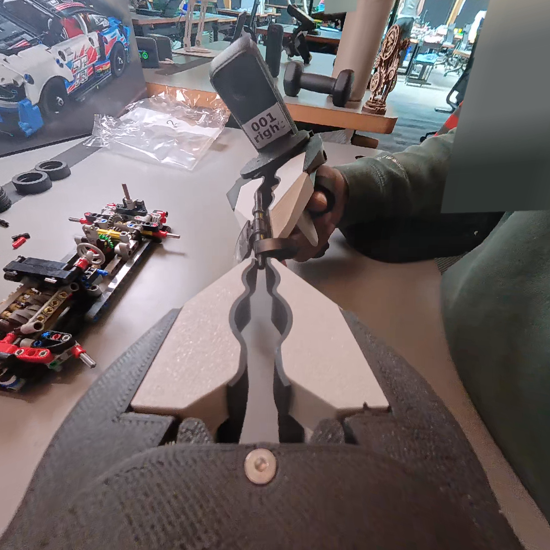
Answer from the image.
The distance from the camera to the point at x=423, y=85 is four hundred ninety-four centimetres.
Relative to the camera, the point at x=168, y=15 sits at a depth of two hundred seventy-two centimetres.
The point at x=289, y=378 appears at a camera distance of seven centimetres.
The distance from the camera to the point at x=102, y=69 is fifty centimetres.
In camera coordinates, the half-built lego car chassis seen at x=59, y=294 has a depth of twenty-one centimetres.
